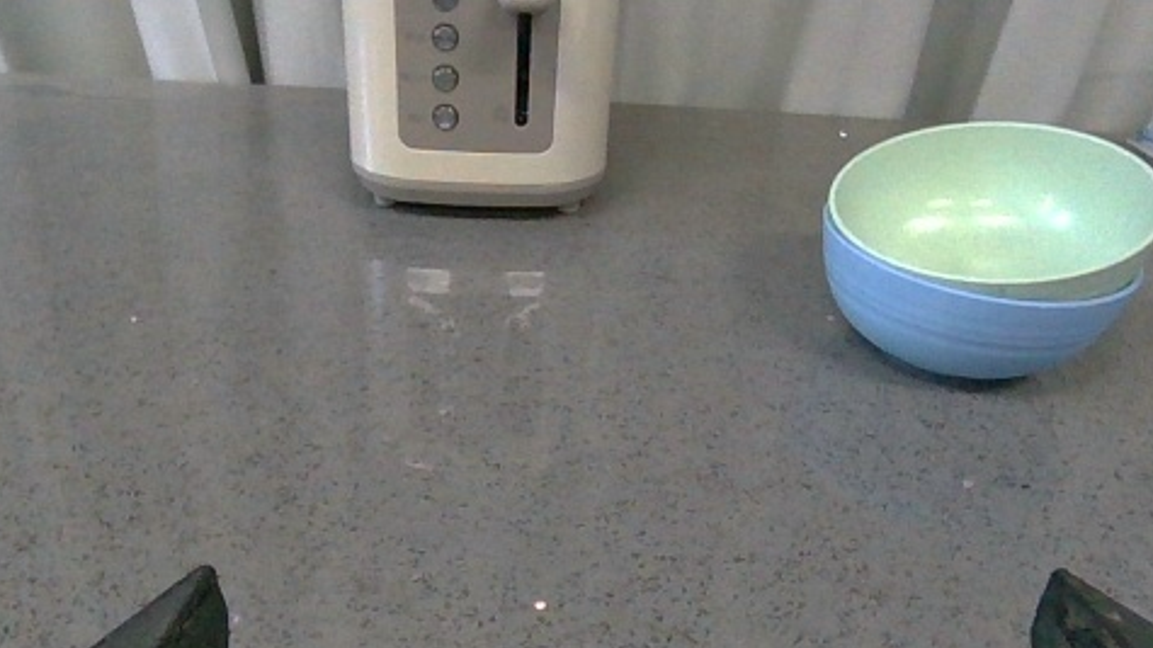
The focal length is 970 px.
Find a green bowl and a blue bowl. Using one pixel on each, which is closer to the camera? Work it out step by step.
Green bowl: pixel (1003, 209), depth: about 46.1 cm
Blue bowl: pixel (950, 331), depth: about 38.4 cm
Compare the depths: 38.4 < 46.1
Answer: blue bowl
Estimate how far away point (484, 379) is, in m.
0.42
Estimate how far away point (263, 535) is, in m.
0.33
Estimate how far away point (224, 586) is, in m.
0.31
